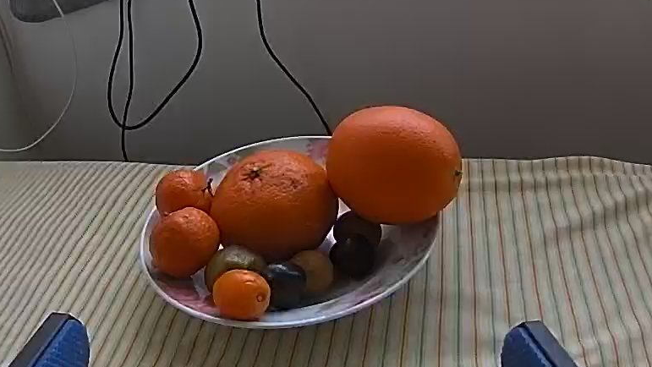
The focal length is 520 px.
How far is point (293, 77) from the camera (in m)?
0.536
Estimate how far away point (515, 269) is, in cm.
28.4
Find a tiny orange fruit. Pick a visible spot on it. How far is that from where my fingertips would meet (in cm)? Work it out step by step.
Where the fingertips would meet: at (295, 320), depth ≈ 12.9 cm
Tiny orange fruit: at (186, 239), depth ≈ 26.9 cm
Forward = object depth − fingertip depth = 26.9 − 12.9 = 14.0 cm
Right of the fingertips ≈ -5.6 cm
Down from the fingertips ≈ -0.4 cm
Distance = √(forward² + right² + down²) = √(14.0² + (-5.6)² + (-0.4)²) = 15.1 cm
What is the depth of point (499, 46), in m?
0.469
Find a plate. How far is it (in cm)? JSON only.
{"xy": [402, 250], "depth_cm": 28.3}
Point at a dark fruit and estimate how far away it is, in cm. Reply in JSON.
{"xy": [351, 254], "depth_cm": 28.6}
